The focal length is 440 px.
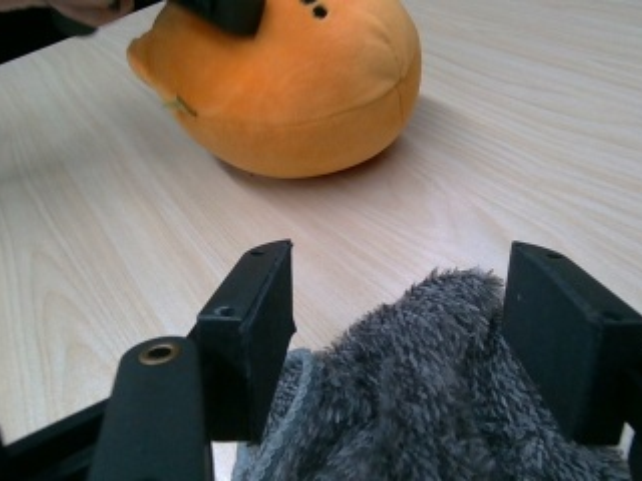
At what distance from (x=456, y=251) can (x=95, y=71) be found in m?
0.409

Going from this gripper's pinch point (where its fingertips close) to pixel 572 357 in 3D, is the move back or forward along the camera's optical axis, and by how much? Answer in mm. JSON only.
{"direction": "back", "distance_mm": 40}

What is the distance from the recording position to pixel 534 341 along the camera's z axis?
0.280 ft

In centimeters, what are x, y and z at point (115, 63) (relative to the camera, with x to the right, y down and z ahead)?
(-20.3, -17.7, 44.9)

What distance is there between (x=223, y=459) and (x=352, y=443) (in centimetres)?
5.5

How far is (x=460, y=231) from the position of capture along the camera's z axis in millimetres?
207

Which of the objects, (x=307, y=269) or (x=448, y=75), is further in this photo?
(x=448, y=75)

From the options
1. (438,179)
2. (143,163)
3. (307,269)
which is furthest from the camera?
(143,163)

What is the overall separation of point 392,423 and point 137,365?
0.264ft

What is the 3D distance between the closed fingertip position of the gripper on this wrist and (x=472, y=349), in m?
0.043

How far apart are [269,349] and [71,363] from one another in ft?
0.525

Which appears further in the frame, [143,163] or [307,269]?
[143,163]

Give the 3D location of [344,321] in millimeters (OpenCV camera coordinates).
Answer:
(10, 35, 187)

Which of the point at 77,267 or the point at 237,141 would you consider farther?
the point at 77,267

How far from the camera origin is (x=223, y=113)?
20.9 centimetres

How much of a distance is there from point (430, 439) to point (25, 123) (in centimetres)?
42.2

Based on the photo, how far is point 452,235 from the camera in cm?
20.7

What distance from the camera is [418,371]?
0.122 m

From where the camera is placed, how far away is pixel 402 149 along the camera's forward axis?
0.853 feet

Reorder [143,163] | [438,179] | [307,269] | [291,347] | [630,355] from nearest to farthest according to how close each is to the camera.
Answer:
1. [630,355]
2. [291,347]
3. [307,269]
4. [438,179]
5. [143,163]

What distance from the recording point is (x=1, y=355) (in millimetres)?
216

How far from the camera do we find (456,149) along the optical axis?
0.818ft

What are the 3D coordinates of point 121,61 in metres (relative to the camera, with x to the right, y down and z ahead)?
(-0.197, -0.179, 0.449)

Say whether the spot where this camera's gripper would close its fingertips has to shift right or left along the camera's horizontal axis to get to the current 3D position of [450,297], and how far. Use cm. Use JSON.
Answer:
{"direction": "right", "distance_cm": 2.4}

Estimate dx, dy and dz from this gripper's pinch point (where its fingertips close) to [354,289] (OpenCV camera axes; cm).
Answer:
(-0.3, 1.6, 8.6)

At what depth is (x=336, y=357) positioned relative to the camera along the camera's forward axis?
0.483 ft

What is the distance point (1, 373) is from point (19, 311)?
1.41 inches
